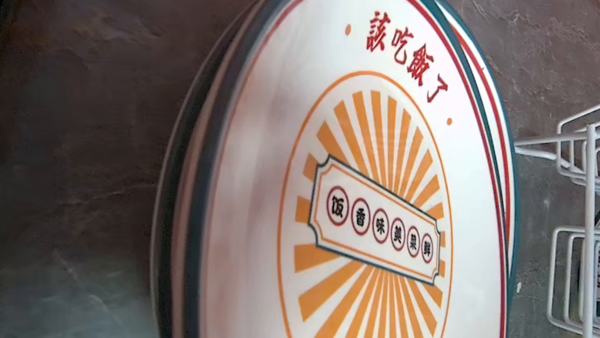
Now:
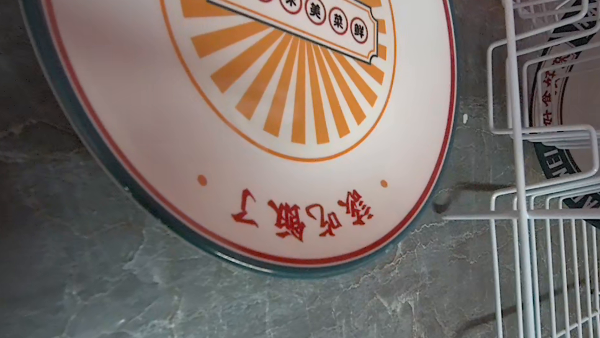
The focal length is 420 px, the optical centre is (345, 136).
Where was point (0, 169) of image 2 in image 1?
out of view
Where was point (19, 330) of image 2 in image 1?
out of view
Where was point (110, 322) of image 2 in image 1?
out of view
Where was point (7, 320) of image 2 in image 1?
out of view
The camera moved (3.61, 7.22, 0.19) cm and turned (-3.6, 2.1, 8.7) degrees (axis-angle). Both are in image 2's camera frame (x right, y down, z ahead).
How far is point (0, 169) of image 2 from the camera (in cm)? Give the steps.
Match in image 1: out of view, so can't triangulate
Estimated depth ≈ 12.0 cm
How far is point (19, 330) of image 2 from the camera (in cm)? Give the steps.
Match in image 1: out of view, so can't triangulate
Estimated depth ≈ 11.9 cm
